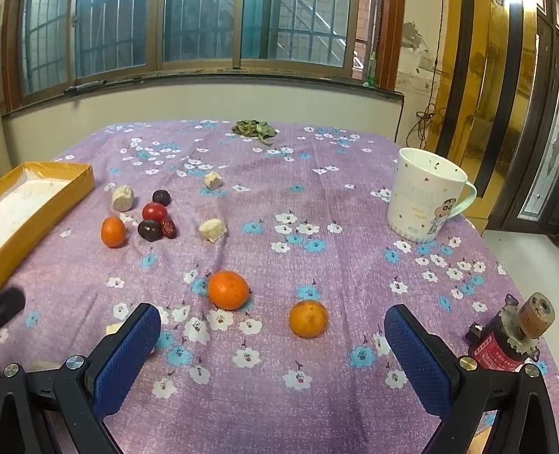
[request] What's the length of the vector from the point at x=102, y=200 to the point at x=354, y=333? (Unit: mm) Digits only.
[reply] 387
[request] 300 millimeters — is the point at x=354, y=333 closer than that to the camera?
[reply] yep
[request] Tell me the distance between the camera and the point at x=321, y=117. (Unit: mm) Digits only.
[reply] 1307
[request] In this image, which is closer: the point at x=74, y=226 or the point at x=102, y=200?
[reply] point at x=74, y=226
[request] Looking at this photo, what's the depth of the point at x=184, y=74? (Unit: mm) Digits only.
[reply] 1147
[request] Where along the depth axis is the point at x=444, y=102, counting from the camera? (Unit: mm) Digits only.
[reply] 1166
